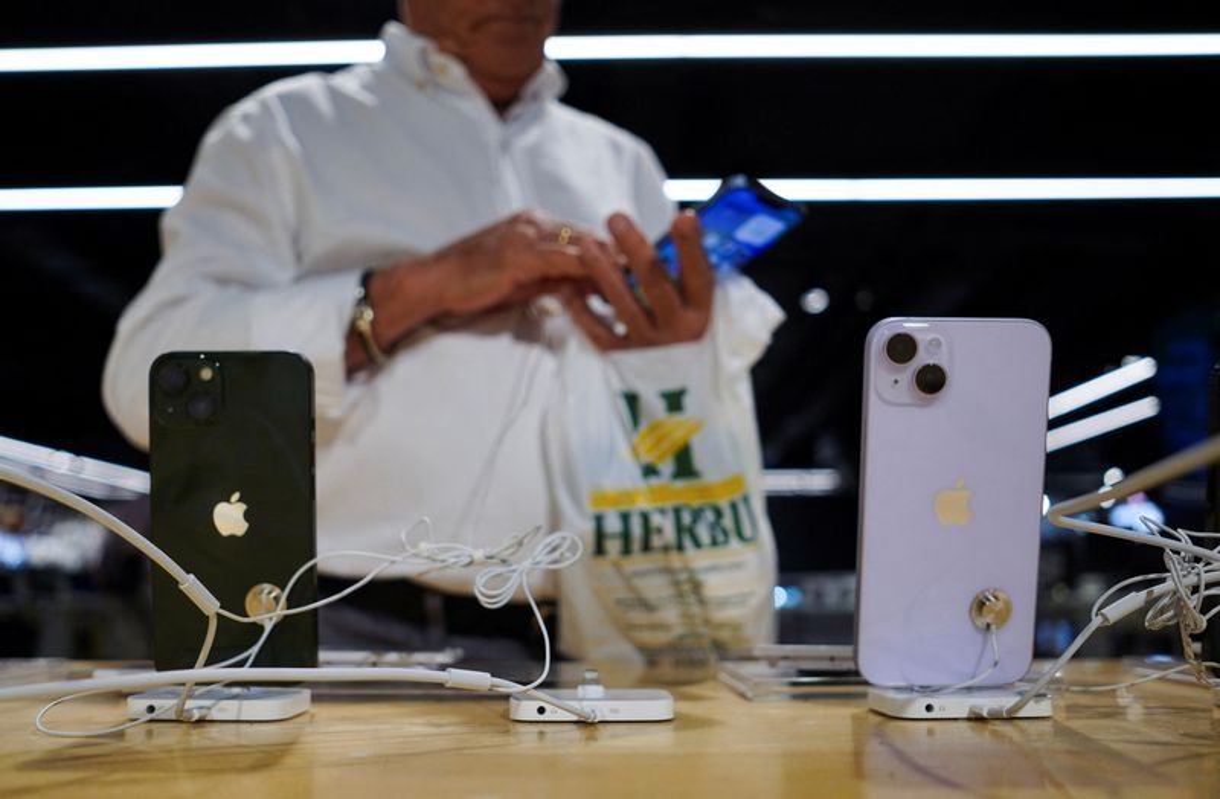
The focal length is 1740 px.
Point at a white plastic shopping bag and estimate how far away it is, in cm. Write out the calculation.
Pixel: (665, 494)
Opposite edges: (653, 665), (723, 281)
Size in the image = sqrt((723 - 653)^2 + (665 - 281)^2) = 390 px
Physical size: about 36.6 cm
Distance from the camera = focal length * physical size / size in the image = 1740 * 36.6 / 390 = 163.3 cm
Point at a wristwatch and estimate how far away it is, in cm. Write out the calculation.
Pixel: (366, 320)
Opposite edges: (360, 275), (374, 365)
Size in the image = sqrt((374 - 360)^2 + (365 - 275)^2) = 91 px
Physical size: about 8.5 cm
Distance from the camera = focal length * physical size / size in the image = 1740 * 8.5 / 91 = 162.5 cm
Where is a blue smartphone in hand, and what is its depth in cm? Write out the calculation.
Pixel: (737, 224)
Opposite edges: (662, 261), (789, 200)
Size in the image = sqrt((789 - 662)^2 + (261 - 200)^2) = 141 px
Physical size: about 12.7 cm
Distance from the camera = focal length * physical size / size in the image = 1740 * 12.7 / 141 = 156.7 cm
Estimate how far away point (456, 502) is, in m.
1.651
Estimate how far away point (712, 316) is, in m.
1.682
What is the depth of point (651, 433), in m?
1.645
